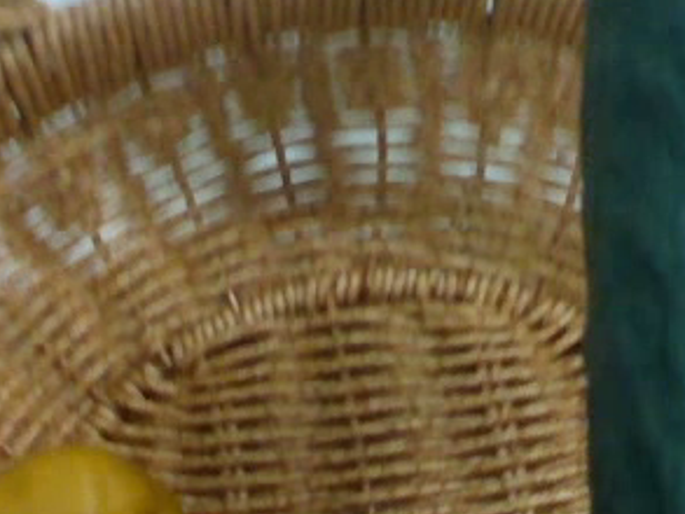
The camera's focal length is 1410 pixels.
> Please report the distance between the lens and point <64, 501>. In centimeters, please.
26.7cm.
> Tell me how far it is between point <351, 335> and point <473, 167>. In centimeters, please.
4.7cm.
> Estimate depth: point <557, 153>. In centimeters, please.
30.8cm.
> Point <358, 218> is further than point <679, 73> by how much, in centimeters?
20.5cm.
